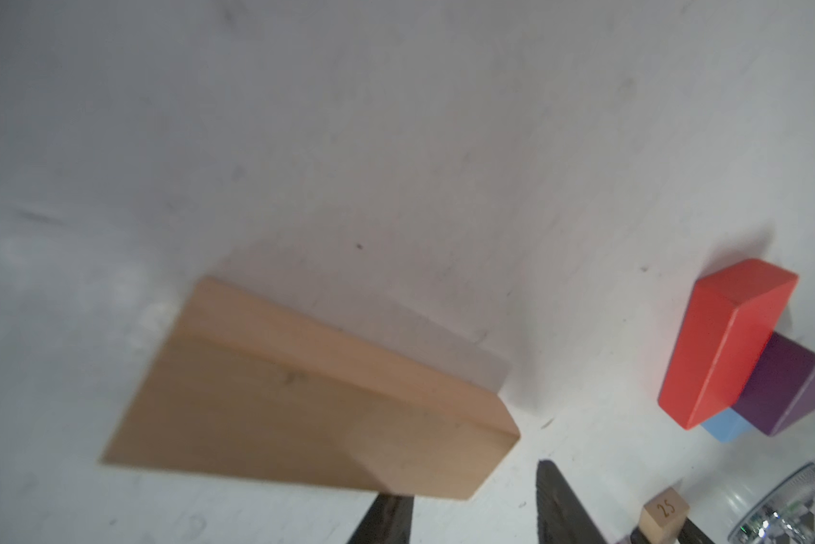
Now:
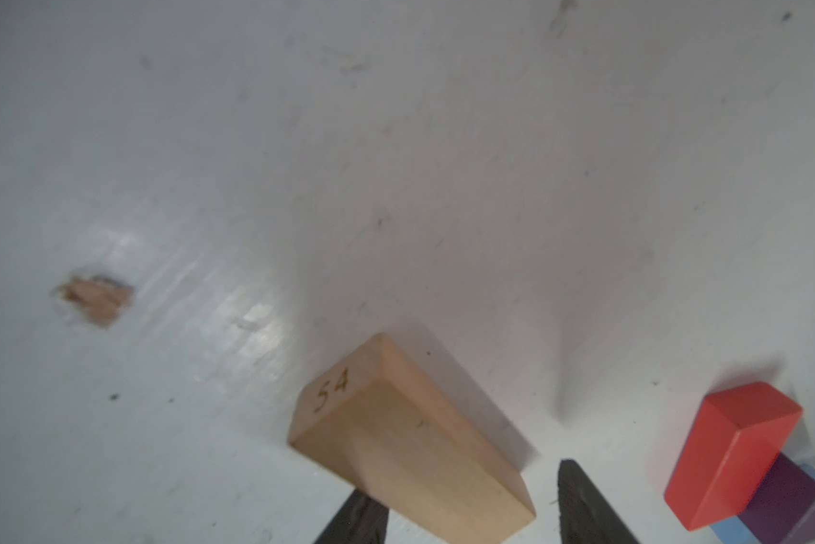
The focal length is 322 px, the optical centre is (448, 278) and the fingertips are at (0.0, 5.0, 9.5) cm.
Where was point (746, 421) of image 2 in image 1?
[743, 297]
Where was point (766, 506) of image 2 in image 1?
[760, 390]
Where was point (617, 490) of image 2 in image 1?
[610, 402]
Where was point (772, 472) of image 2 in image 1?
[766, 352]
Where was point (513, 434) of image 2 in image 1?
[480, 354]
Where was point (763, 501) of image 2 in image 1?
[757, 385]
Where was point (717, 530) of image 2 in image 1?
[710, 427]
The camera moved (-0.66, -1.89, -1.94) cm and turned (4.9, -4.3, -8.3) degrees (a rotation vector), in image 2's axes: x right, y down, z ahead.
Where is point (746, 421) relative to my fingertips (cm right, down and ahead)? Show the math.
Match in image 1: (743, 297)
Lens distortion: small, but non-square pixels can throw off triangulation
Estimated depth: about 11.4 cm
Right of the camera: about 10.6 cm
Down from the camera: about 4.7 cm
From the fingertips = (right, down, depth) - fingertips = (10.6, 4.7, 11.4) - (0.0, 5.0, 9.5) = (10.6, -0.3, 1.9) cm
Between the fingers? no
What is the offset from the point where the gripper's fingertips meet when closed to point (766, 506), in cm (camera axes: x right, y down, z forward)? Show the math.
Match in image 1: (760, 390)
Lens distortion: small
Corrected for the turn = (760, 390) rotated by (-4.9, 4.3, 8.3) degrees = (801, 485)
Parallax in x = 801 - 766 = 35 px
Pixels from centre = 801 - 448 = 353 px
Depth = (focal length * move right - pixels from centre * move ahead) / parallax = (322 * (-0.66) - 353 * (-1.94)) / 35 = (-212.52 - (-684.82)) / 35 = 472.3 / 35 = 13.5 cm
Right of the camera: about 13.4 cm
Down from the camera: about 9.0 cm
From the fingertips = (right, down, depth) - fingertips = (13.4, 9.0, 13.5) - (0.0, 5.0, 9.5) = (13.4, 4.0, 4.0) cm
Between the fingers? no
